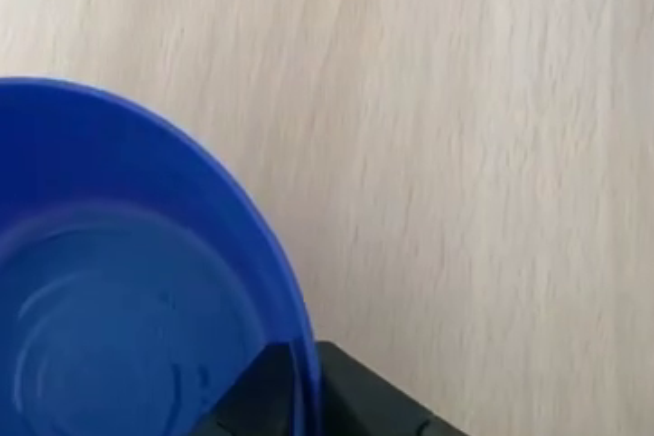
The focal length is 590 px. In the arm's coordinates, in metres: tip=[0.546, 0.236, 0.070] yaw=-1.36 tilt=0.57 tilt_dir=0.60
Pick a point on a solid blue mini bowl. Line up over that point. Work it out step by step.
Solid blue mini bowl: at (15, 293)
Going straight down, the gripper lands at: (318, 376)
Gap right in the image ≈ -0.072 m
Gap up in the image ≈ 0.019 m
Image right, in the arm's axes = (cos(yaw), sin(yaw)) = (cos(-1.36), sin(-1.36)) = (0.209, -0.978)
Image up, in the arm's axes = (-sin(yaw), cos(yaw)) = (0.978, 0.209)
Move = gap right × image right + gap up × image up = -0.072 × (0.209, -0.978) + 0.019 × (0.978, 0.209) = (0.004, 0.074) m
New position = tip + move = (0.546, 0.236) + (0.004, 0.074) = (0.550, 0.310) m
Distance to move = √(0.004² + 0.074²) = 0.074 m
Lined up before the move (within 0.02 m)? 0.074 ≥ 0.02, so no
